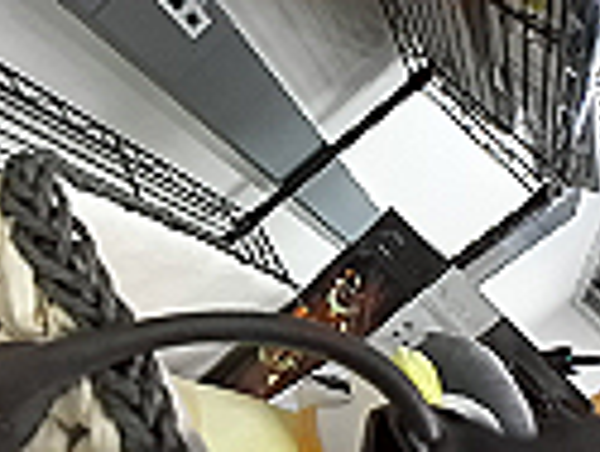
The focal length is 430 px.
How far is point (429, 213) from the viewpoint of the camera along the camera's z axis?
4.254 feet

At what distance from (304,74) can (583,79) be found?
0.456 m

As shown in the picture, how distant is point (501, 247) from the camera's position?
604 mm

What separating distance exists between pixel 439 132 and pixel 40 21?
2.661 ft

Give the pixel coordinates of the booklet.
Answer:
(343,300)

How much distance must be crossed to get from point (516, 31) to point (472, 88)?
211 mm

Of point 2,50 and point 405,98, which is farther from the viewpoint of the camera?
point 405,98

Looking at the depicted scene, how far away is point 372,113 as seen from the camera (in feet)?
2.619

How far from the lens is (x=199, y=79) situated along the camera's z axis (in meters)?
0.614

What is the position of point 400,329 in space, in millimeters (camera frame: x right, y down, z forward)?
(94, 96, 393)

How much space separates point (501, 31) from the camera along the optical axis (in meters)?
0.444

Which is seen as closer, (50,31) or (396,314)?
(396,314)

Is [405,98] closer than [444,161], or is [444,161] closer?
[405,98]

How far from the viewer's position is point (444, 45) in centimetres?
61.4

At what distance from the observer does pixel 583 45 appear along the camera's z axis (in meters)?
0.348

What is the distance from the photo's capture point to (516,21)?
16.08 inches

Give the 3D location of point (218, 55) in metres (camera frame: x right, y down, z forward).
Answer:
(-0.110, -0.232, 0.598)

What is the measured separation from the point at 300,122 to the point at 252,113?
9.3cm
